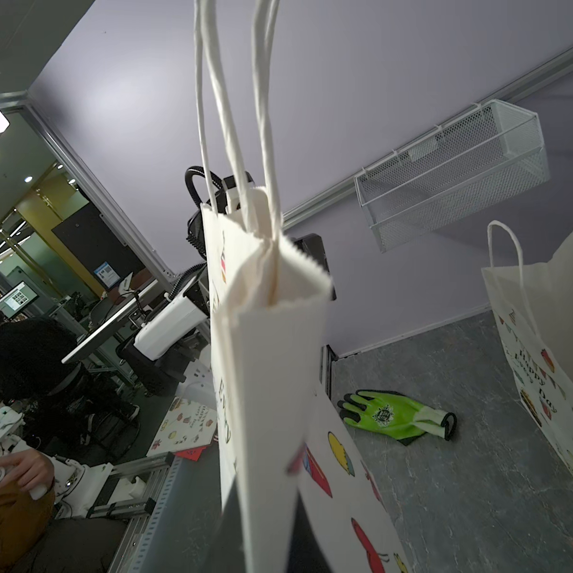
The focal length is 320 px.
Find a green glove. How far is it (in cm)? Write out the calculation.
Position in the image: (387, 412)
Endpoints: (344, 398), (450, 436)
Size in pixels = √((450 - 344)² + (436 - 398)²) = 113 px
Actual size ≈ 22.1 cm
Depth = focal length · actual size / size in pixels = 320 · 22.1 / 113 = 62.6 cm
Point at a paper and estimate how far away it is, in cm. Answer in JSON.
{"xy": [189, 422], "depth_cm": 103.1}
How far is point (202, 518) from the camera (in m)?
0.074
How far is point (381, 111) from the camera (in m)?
0.614
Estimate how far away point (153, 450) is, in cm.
103.1
